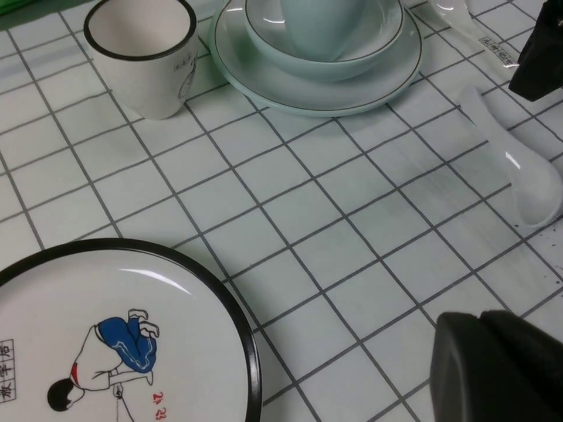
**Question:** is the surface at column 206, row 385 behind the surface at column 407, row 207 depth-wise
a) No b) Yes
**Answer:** a) No

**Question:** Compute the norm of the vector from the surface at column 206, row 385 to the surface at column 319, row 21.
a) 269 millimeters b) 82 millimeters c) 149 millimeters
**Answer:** a) 269 millimeters

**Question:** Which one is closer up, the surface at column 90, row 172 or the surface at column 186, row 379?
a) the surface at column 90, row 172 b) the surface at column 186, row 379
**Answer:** b) the surface at column 186, row 379

